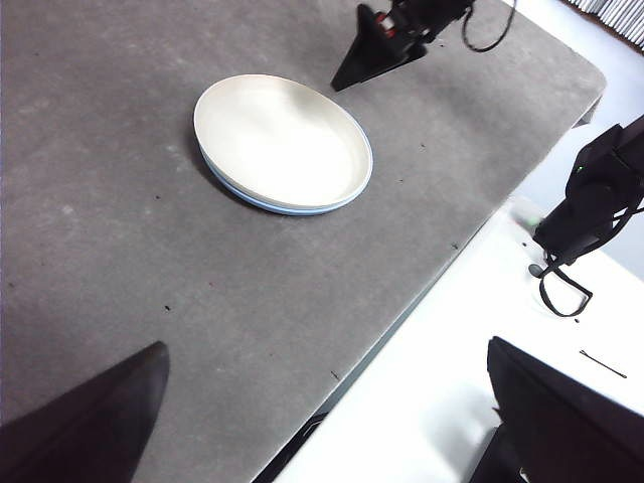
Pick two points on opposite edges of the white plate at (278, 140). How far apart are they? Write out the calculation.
Real span ~ 20.3 cm
Opposite edges: (196, 108), (368, 178)
Span in the image = sqrt((368 - 196)**2 + (178 - 108)**2) = 186 px
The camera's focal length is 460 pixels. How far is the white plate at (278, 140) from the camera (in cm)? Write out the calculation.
Distance from the camera = focal length * real span / span in the image = 460 * 20.3 / 186 = 50.2 cm
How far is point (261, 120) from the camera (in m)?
0.546
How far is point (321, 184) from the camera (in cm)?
51.6
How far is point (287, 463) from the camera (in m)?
0.360
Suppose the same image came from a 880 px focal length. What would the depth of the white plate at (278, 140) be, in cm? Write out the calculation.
Distance from the camera = focal length * real span / span in the image = 880 * 20.3 / 186 = 96.0 cm
